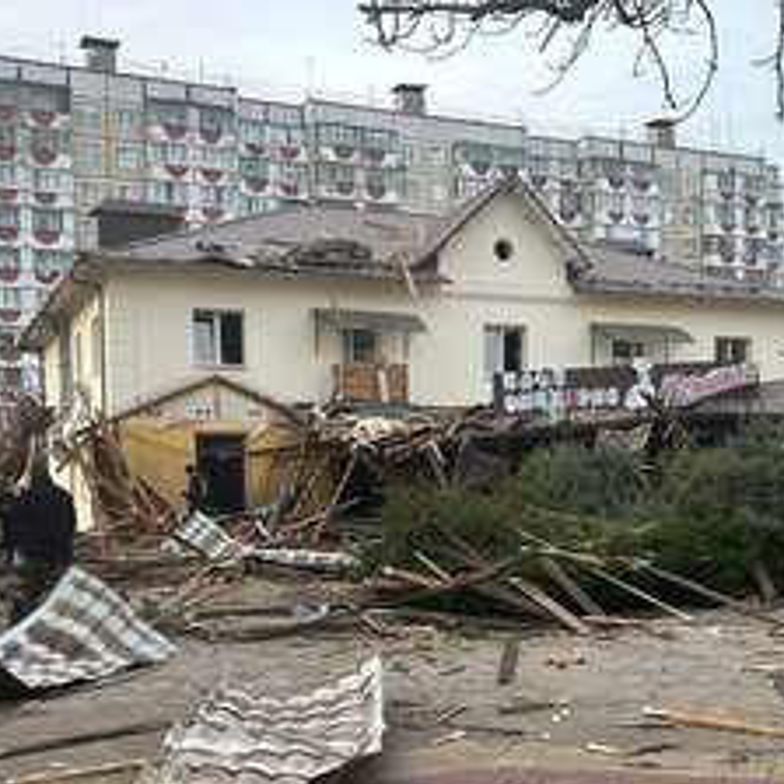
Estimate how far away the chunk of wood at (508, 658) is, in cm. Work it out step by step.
Edge pixels: (515, 637), (503, 686)
Real span ≈ 39.1 cm
Span in pixels = √((515 - 503)² + (686 - 637)²) = 50 px
Focal length ≈ 1470 px
Depth = focal length · real span / span in pixels = 1470 · 39.1 / 50 = 1149.5 cm
